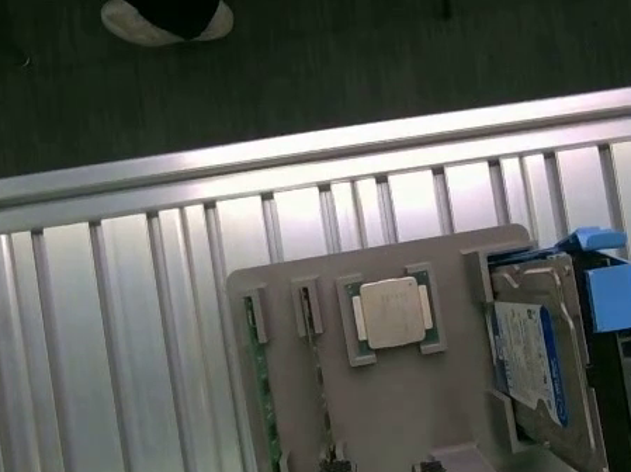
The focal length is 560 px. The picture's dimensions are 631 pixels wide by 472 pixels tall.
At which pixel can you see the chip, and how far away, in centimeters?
(389, 315), 35.5 centimeters

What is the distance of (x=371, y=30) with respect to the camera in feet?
4.239

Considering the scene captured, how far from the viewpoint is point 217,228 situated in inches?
15.39

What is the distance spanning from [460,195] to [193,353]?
8.39 inches

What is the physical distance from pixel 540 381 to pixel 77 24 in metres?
1.345

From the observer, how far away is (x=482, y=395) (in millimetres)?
360

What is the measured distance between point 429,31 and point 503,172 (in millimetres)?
1008

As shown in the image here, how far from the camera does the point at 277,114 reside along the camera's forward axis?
1273 mm

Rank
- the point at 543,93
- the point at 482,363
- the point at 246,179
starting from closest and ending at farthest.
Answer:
the point at 482,363 → the point at 246,179 → the point at 543,93

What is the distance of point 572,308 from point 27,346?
34.6 cm

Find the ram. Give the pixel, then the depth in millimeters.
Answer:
(319, 394), 363 millimeters

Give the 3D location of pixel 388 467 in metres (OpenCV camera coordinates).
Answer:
(0.049, 0.155, 0.358)

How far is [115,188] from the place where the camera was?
396 millimetres

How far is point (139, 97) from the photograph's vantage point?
128.9cm

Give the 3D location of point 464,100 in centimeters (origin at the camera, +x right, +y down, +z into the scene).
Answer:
(34.1, -30.9, 126.0)

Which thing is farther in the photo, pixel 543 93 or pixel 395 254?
pixel 543 93

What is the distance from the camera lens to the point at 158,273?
38.7 cm

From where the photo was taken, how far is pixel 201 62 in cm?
129.6

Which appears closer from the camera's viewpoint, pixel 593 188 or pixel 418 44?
pixel 593 188
